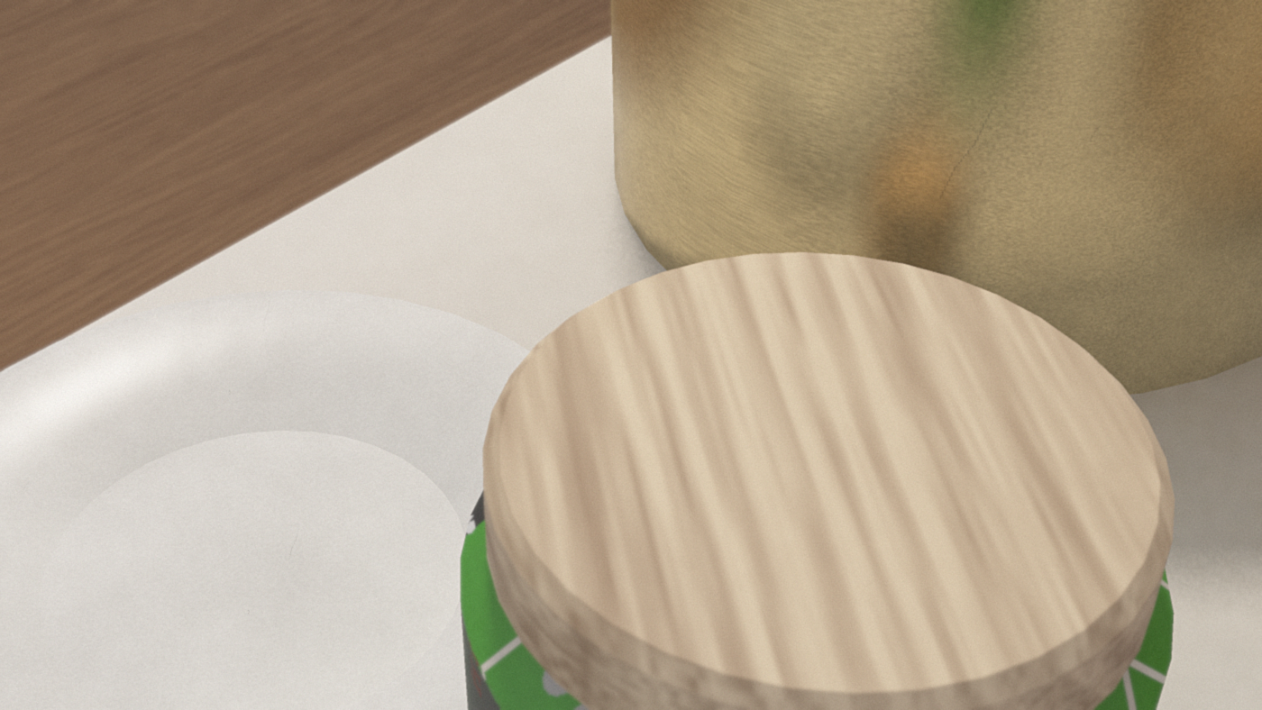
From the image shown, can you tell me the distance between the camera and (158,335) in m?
0.39

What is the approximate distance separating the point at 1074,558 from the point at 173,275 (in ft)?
5.65

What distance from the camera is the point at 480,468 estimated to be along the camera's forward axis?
0.37 metres

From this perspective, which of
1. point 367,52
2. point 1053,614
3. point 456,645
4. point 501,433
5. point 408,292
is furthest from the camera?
point 367,52

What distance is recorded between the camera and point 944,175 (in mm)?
367

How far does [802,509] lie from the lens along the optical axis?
197mm

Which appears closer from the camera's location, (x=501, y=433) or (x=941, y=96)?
(x=501, y=433)

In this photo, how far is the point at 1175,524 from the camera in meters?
0.37

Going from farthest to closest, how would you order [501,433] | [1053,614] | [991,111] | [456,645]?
[991,111]
[456,645]
[501,433]
[1053,614]

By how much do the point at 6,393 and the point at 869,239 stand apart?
186mm

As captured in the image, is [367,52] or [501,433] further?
[367,52]

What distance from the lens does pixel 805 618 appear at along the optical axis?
184 mm

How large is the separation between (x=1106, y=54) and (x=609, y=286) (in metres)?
0.14

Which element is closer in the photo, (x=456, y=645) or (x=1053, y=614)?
(x=1053, y=614)

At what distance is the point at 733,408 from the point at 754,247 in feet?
0.65

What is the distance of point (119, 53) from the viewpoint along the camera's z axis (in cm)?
219.0

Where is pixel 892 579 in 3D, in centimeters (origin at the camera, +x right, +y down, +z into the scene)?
(2.8, 2.4, 18.9)

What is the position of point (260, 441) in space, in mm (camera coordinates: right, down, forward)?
(-79, 19, 380)

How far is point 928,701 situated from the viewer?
6.97 inches

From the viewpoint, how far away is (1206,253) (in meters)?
0.38

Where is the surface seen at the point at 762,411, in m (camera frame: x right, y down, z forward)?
(0.016, 0.007, 0.210)

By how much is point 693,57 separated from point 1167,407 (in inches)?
5.21

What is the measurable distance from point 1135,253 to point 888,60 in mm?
70
